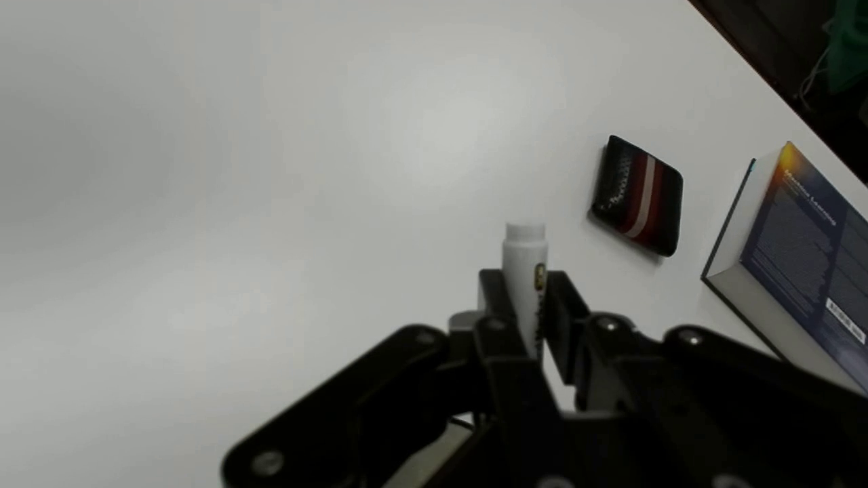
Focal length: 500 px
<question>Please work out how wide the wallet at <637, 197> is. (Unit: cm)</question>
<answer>9.0 centimetres.</answer>
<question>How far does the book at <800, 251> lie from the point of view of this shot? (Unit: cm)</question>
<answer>51.3 centimetres.</answer>
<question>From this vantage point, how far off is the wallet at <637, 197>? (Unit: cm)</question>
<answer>47.0 centimetres.</answer>
